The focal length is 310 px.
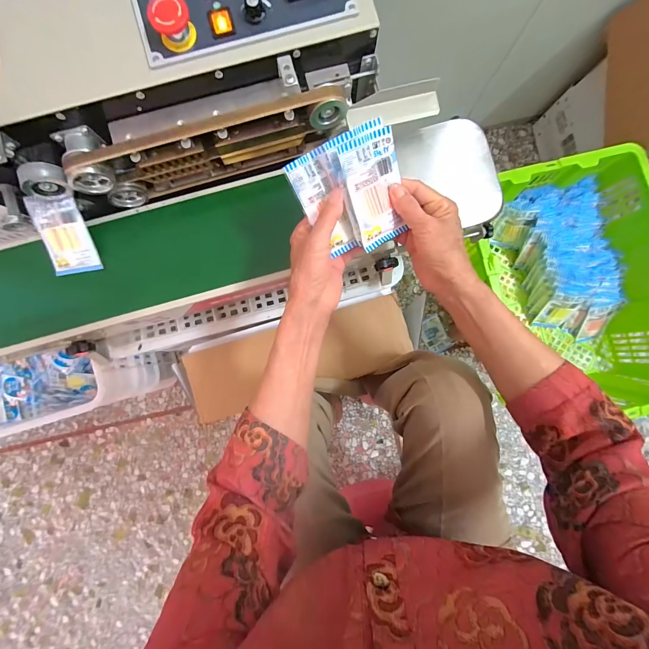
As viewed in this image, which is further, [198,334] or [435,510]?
[198,334]

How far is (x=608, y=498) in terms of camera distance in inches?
9.42

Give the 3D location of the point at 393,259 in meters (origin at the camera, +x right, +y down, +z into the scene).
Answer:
(0.109, -0.101, 0.492)

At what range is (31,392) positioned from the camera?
32.66 inches

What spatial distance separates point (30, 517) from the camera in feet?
2.770

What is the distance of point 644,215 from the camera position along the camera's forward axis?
600 mm

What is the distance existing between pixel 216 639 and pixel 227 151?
465 millimetres

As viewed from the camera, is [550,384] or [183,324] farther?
[183,324]

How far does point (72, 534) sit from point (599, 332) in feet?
4.642

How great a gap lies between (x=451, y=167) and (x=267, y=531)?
0.531 m

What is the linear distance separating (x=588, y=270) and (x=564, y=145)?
41.6 centimetres

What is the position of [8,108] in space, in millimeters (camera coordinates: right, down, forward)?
(-327, -224, 324)

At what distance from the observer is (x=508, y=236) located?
70.2cm

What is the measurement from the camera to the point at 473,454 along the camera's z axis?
1.217ft

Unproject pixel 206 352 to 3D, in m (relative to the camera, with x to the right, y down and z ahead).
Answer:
(-0.219, 0.051, 0.580)

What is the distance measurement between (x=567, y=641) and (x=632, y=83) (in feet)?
2.986

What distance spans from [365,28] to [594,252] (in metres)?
0.621

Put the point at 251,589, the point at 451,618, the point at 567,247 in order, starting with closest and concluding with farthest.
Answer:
the point at 451,618, the point at 251,589, the point at 567,247

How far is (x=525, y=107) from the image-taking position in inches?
33.12

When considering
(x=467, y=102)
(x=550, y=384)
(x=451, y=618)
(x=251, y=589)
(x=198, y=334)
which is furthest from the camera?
(x=467, y=102)

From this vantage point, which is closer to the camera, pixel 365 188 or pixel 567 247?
pixel 365 188

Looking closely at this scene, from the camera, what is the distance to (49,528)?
2.763 ft

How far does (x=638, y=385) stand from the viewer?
0.619 metres
